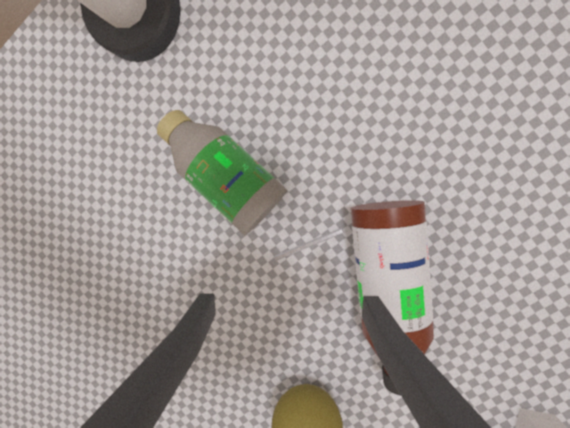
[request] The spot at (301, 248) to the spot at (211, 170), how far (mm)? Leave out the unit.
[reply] 111
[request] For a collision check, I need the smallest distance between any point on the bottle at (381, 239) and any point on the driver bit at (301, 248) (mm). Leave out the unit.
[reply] 15
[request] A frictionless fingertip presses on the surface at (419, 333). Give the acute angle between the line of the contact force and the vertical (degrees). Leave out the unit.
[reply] 25
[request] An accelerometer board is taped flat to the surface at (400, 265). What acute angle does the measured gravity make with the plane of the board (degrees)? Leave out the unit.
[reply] 88
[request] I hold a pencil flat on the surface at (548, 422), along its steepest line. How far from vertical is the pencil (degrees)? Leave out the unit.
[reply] 0
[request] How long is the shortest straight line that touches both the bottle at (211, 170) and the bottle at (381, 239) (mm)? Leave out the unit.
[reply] 56
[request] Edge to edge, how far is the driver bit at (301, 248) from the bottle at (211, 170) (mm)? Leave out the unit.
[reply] 35
